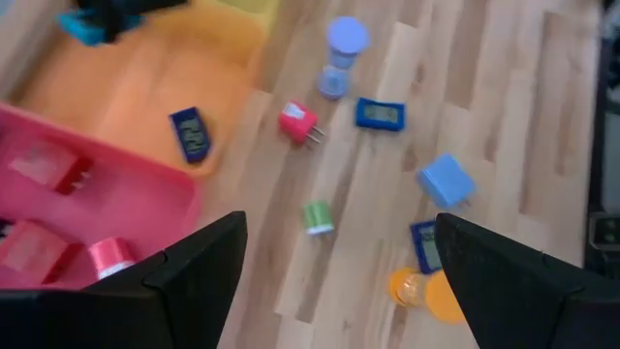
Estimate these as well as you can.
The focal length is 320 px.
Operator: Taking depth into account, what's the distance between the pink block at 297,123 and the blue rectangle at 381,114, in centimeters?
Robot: 11.4 cm
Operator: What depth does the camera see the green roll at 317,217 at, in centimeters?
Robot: 34.6 cm
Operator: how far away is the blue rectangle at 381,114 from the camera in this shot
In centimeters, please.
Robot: 40.4 cm
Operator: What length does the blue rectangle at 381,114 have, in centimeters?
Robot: 6.6 cm
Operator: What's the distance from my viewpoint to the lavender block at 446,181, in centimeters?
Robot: 37.6 cm
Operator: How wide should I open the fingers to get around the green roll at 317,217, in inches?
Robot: 1.1 in
